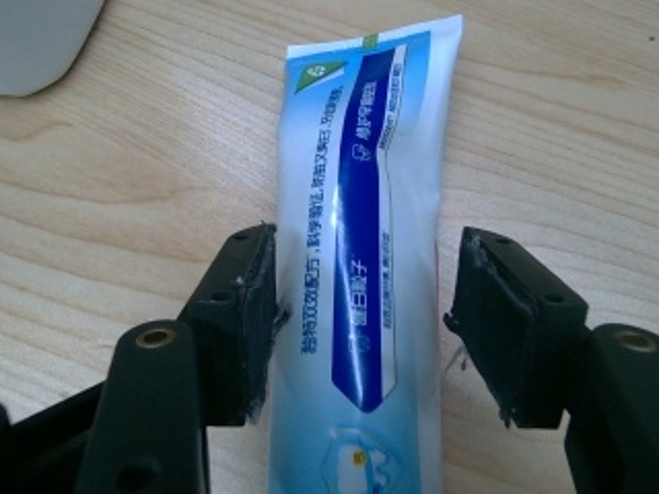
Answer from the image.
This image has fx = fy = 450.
How far away from the viewer does the surface at (x=134, y=165) sit? -> 0.14 meters
Which is nearer to us in this shot, the surface at (x=499, y=266) or the surface at (x=552, y=151)? -> The surface at (x=499, y=266)
From the camera, how far is the surface at (x=25, y=398)? -> 0.12 meters
How far is the surface at (x=592, y=106) located from the surface at (x=641, y=309)? -> 0.07 meters
